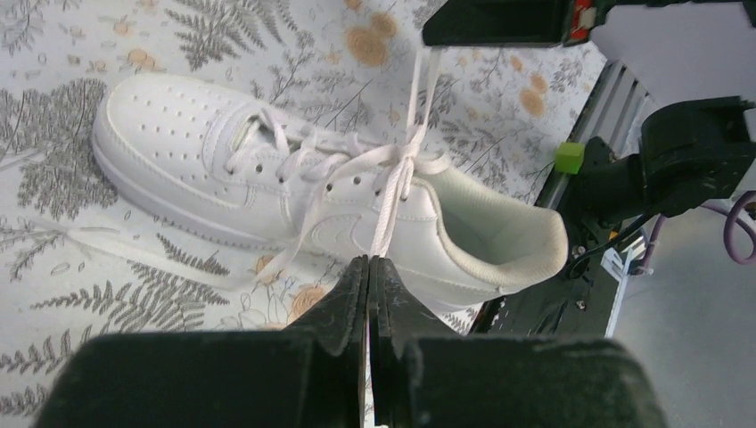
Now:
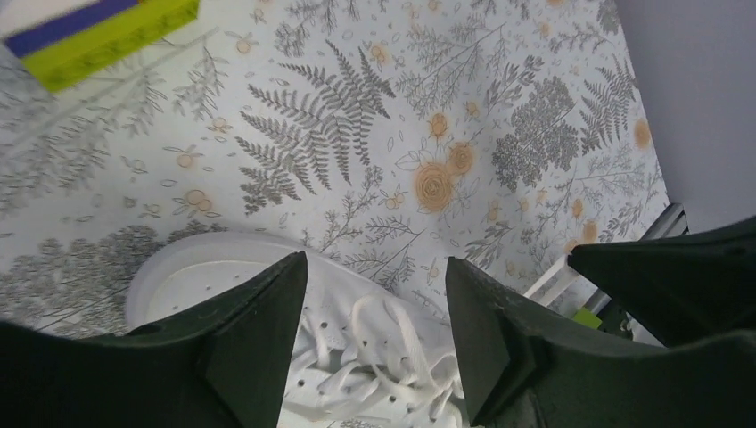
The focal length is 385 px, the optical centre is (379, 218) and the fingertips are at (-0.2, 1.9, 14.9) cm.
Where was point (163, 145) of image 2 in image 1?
[97, 15]
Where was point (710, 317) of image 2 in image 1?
out of view
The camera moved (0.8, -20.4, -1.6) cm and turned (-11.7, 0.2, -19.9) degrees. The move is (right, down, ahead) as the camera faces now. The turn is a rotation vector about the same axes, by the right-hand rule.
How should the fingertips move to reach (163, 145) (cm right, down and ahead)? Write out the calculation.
Same point in image 1: (97, 15)
Lens distortion: small
Corrected for the turn = (97, 15) rotated by (11.7, -0.2, 19.9) degrees = (161, -206)
Disparity in y = -206 − 145 = -351 px
Pixels from centre = -206 − 218 = -424 px
Depth = (focal length × move down − pixels from centre × move ahead) ÷ disparity = (385 × (-20.4) − (-424) × (-1.6)) ÷ (-351) = (-7854 − 678.4) ÷ (-351) = -8532.4 ÷ (-351) = 24.3 cm
Right of the camera ≈ -13.8 cm
Down from the camera ≈ -4.6 cm
Offset = (right, down, depth) − fingertips = (-13.8, -4.6, 24.3) − (-0.2, 1.9, 14.9) = (-13.6, -6.5, 9.4) cm
Between the fingers? no
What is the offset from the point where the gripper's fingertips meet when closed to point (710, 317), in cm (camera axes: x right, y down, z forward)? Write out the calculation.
Same point in image 1: out of view, so can't triangulate
Depth by eye ≈ 21.1 cm
Right of the camera ≈ 18.4 cm
Down from the camera ≈ 5.6 cm
Offset = (right, down, depth) − fingertips = (18.4, 5.6, 21.1) − (-0.2, 1.9, 14.9) = (18.6, 3.7, 6.2) cm
Between the fingers? no
